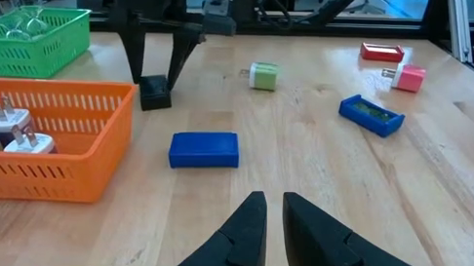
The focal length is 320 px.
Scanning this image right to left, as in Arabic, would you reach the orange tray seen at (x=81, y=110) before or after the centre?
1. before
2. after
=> 2
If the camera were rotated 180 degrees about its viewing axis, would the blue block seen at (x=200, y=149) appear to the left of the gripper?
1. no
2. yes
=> 1
